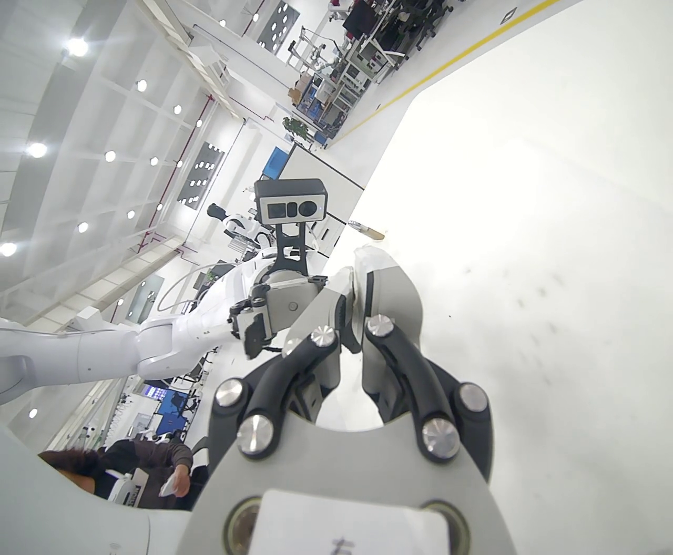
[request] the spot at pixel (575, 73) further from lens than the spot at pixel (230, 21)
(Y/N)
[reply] N.
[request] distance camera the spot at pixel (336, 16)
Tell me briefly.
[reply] Approximately 188.9 inches.
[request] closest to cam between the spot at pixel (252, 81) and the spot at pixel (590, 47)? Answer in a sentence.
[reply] The closer one is the spot at pixel (590, 47).
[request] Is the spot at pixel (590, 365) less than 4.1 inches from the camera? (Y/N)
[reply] N.
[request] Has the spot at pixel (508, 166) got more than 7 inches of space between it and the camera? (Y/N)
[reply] Y.
